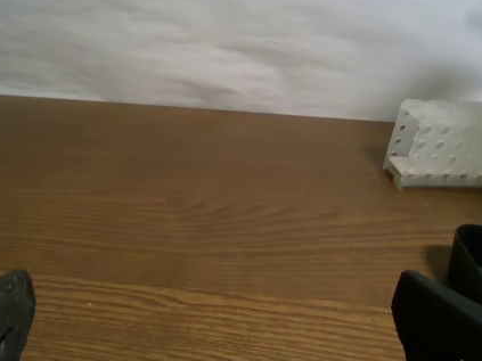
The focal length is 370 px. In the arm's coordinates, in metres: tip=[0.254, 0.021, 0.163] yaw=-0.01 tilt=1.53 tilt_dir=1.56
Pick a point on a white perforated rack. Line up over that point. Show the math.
White perforated rack: at (473, 144)
Spot straight below the gripper: below the picture
Gap right in the picture: about 0.285 m
Gap up in the picture: about 0.328 m
Picture right, in the arm's axes = (cos(yaw), sin(yaw)) = (cos(-0.01), sin(-0.01)) = (1.000, -0.010)
Picture up, in the arm's axes = (-sin(yaw), cos(yaw)) = (0.010, 1.000)
Move = gap right * picture right + gap up * picture up = 0.285 * (1.000, -0.010) + 0.328 * (0.010, 1.000) = (0.288, 0.325) m
Target = tip + move = (0.254, 0.021) + (0.288, 0.325) = (0.542, 0.346) m
Length of the move = sqrt(0.288^2 + 0.325^2) = 0.434 m
Lined up before the move (within 0.02 m)? 0.434 >= 0.02, so no
